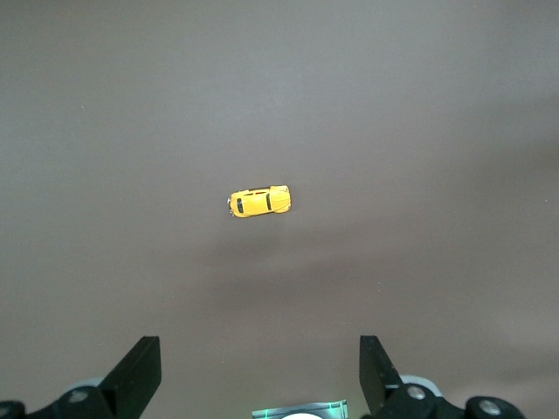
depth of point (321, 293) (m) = 0.645
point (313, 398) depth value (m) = 0.686
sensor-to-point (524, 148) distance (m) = 0.600
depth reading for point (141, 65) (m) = 0.565
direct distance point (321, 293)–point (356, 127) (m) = 0.312
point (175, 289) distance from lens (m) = 0.639
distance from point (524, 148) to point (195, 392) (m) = 0.778
